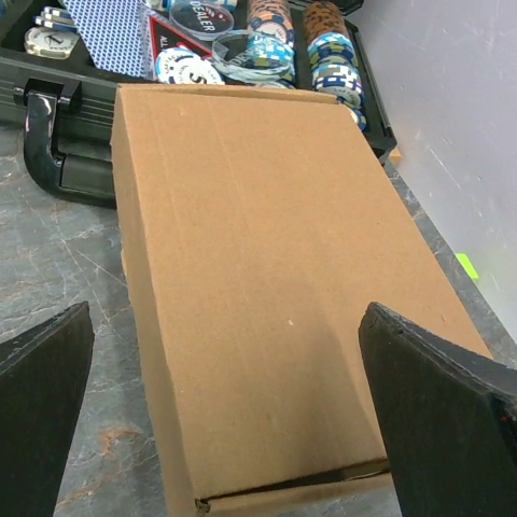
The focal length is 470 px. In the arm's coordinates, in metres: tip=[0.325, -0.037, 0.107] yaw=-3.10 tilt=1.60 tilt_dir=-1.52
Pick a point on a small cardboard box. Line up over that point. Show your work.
Small cardboard box: pixel (271, 239)
Going straight down, the gripper lands at: (219, 328)
Offset right in the picture: about 0.021 m
Offset up in the picture: about 0.046 m
Picture right, in the arm's axes = (cos(yaw), sin(yaw)) = (cos(-3.10), sin(-3.10)) = (-0.999, -0.042)
Picture up, in the arm's axes = (-sin(yaw), cos(yaw)) = (0.042, -0.999)
Move = offset right * picture right + offset up * picture up = 0.021 * (-0.999, -0.042) + 0.046 * (0.042, -0.999) = (-0.019, -0.047) m
Goal = tip + move = (0.325, -0.037) + (-0.019, -0.047) = (0.306, -0.084) m
Distance to move = sqrt((-0.019)^2 + (-0.047)^2) = 0.051 m
Lined up to begin with (within 0.02 m)? 0.051 >= 0.02, so no
